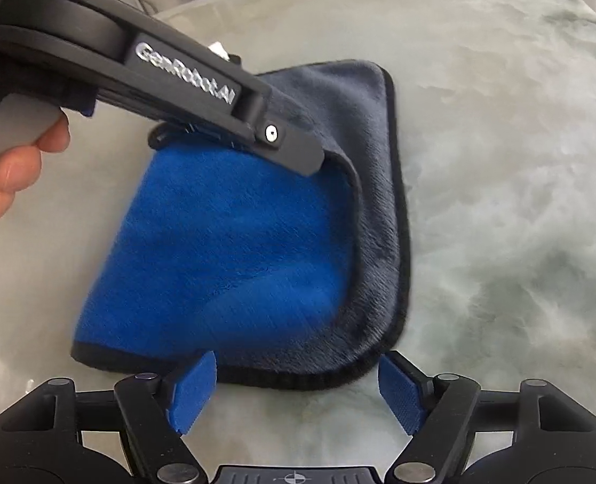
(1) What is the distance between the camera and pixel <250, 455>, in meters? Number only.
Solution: 0.178
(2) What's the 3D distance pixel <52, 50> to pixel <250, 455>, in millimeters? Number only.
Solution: 189
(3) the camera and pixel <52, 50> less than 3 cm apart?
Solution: nope
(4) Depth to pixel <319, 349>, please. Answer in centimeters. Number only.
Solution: 19.2
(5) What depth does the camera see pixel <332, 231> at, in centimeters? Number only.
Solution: 22.8
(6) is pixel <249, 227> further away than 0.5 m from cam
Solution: nope
